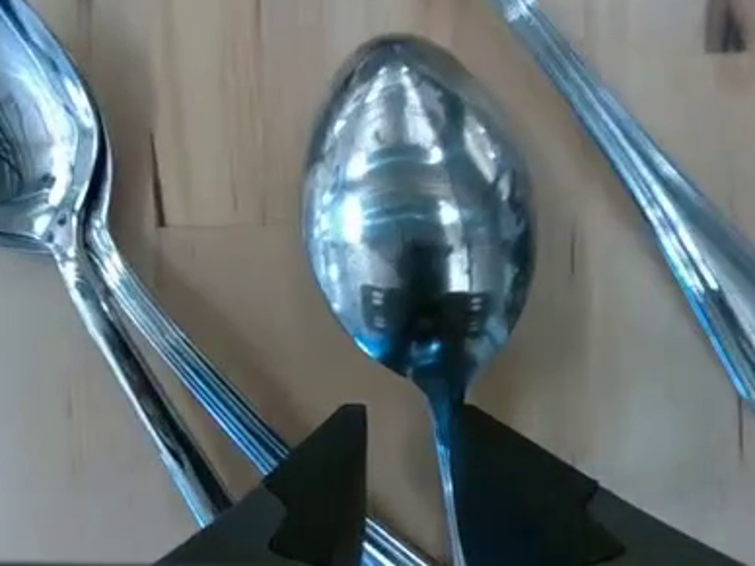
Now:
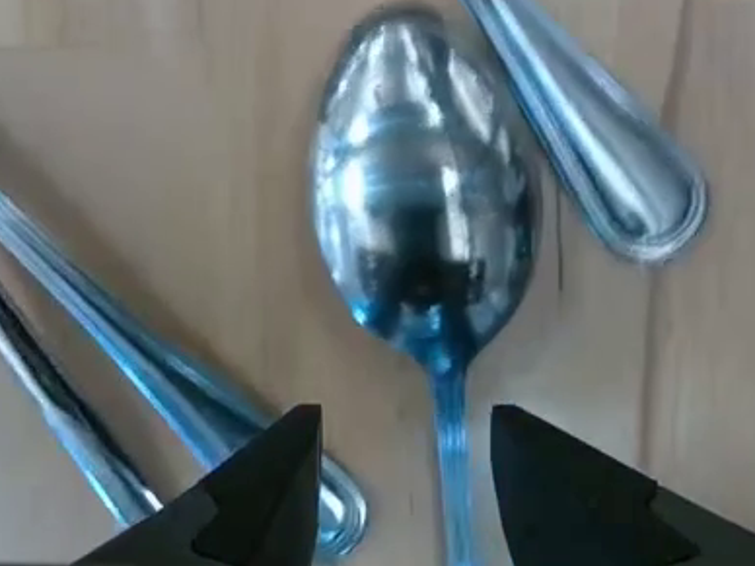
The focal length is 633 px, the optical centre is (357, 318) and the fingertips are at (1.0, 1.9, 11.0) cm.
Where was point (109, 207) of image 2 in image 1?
[289, 357]
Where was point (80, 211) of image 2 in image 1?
[262, 360]
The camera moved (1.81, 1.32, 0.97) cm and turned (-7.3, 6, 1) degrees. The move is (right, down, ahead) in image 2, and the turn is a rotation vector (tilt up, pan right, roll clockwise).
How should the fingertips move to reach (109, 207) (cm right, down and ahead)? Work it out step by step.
Match in image 1: (289, 357)
Lens distortion: small
Corrected for the turn = (289, 357) rotated by (7.3, -6, -1) degrees = (221, 278)
Shift in x = 221 - 109 = 112 px
Pixels from centre = 221 - 357 = -136 px
Depth = (focal length · move right - pixels from centre · move ahead) / shift = (633 · 1.81 - (-136) · 0.97) / 112 = (1145.73 - (-131.92)) / 112 = 1277.65 / 112 = 11.4 cm
Right of the camera = (x - centre x) · depth / focal length = (109 - 357) · 11.4 / 633 = -4.5 cm
Down from the camera = (y - centre y) · depth / focal length = (207 - 318) · 11.4 / 633 = -2.0 cm
From the fingertips = (right, down, depth) - fingertips = (-4.5, -2.0, 11.4) - (1.0, 1.9, 11.0) = (-5.5, -3.9, 0.4) cm
Is that point where the fingertips would close? no
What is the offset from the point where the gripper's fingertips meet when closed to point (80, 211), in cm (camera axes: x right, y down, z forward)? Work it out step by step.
Match in image 1: (262, 360)
Lens distortion: small
Corrected for the turn = (262, 360) rotated by (7.3, -6, -1) degrees = (193, 281)
Shift in x = 193 - 80 = 113 px
Pixels from centre = 193 - 357 = -164 px
Depth = (focal length · move right - pixels from centre · move ahead) / shift = (633 · 1.81 - (-164) · 0.97) / 113 = (1145.73 - (-159.08)) / 113 = 1304.81 / 113 = 11.5 cm
Right of the camera = (x - centre x) · depth / focal length = (80 - 357) · 11.5 / 633 = -5.0 cm
Down from the camera = (y - centre y) · depth / focal length = (211 - 318) · 11.5 / 633 = -1.9 cm
From the fingertips = (right, down, depth) - fingertips = (-5.0, -1.9, 11.5) - (1.0, 1.9, 11.0) = (-6.0, -3.8, 0.5) cm
Is that point where the fingertips would close? no
